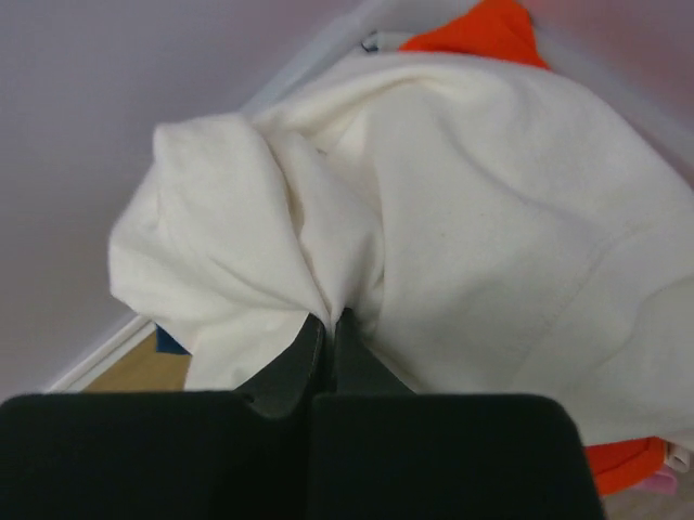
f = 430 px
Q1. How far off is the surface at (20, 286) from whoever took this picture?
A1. 30.8 cm

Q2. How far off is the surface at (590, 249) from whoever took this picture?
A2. 14.7 cm

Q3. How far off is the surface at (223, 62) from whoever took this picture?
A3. 25.9 cm

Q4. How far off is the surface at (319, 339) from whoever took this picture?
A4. 11.2 cm

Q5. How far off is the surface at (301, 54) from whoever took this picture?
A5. 28.3 cm

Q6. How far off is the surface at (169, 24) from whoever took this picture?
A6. 22.5 cm

